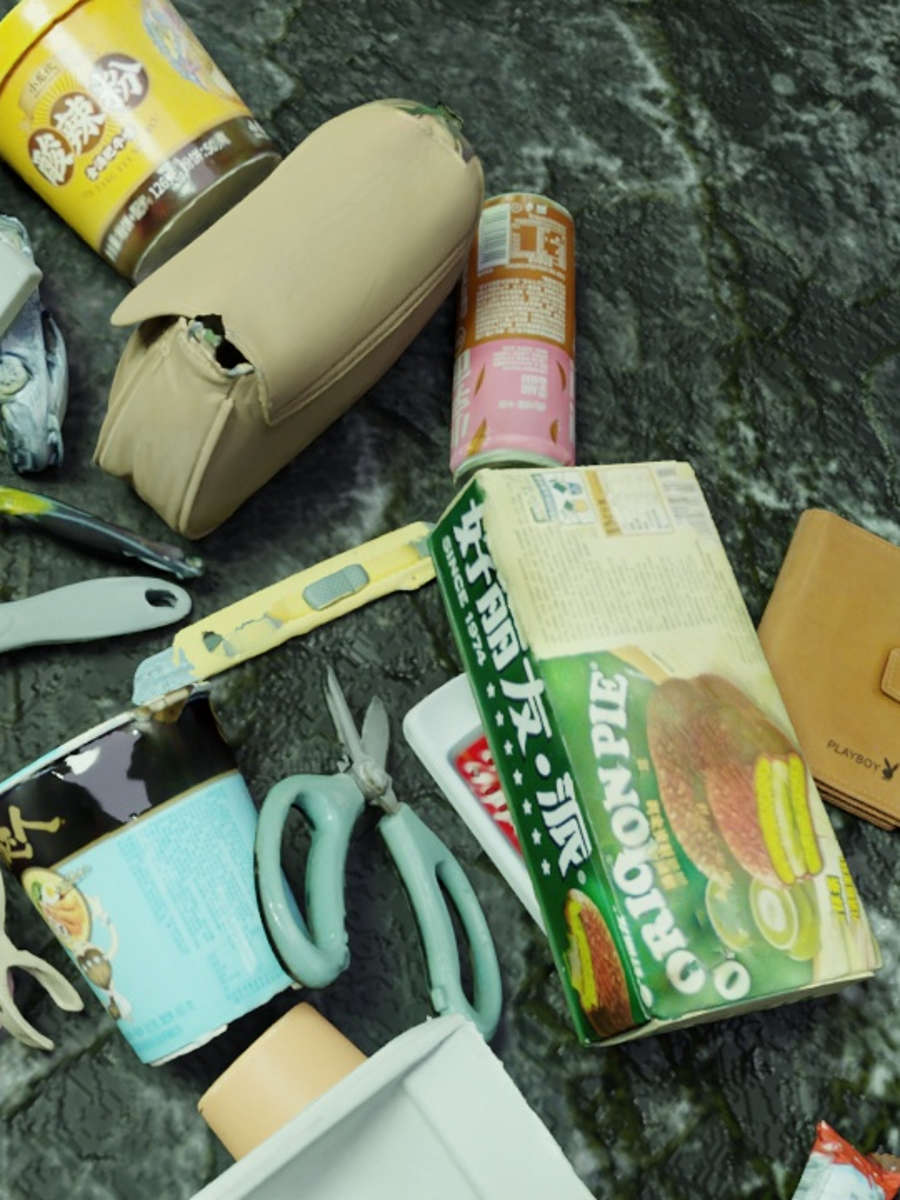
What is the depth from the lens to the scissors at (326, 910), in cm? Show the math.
Edges: (327, 674), (497, 1026)
Actual span across the view ≈ 16.0 cm
Apparent span = sqrt((497 - 327)^2 + (1026 - 674)^2) = 391 px
Focal length ≈ 1530 px
Depth = focal length * actual span / apparent span = 1530 * 16.0 / 391 = 62.6 cm
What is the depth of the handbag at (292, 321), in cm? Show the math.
Edges: (101, 468), (466, 139)
Actual span across the view ≈ 21.4 cm
Apparent span = sqrt((466 - 101)^2 + (468 - 139)^2) = 491 px
Depth = focal length * actual span / apparent span = 1530 * 21.4 / 491 = 66.7 cm
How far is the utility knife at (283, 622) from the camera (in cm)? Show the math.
Edges: (133, 680), (430, 550)
Actual span across the view ≈ 14.7 cm
Apparent span = sqrt((430 - 133)^2 + (680 - 550)^2) = 324 px
Depth = focal length * actual span / apparent span = 1530 * 14.7 / 324 = 69.4 cm
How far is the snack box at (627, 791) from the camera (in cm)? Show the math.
Edges: (557, 466), (734, 1016)
Actual span across the view ≈ 24.5 cm
Apparent span = sqrt((734 - 557)^2 + (1016 - 466)^2) = 578 px
Depth = focal length * actual span / apparent span = 1530 * 24.5 / 578 = 64.9 cm
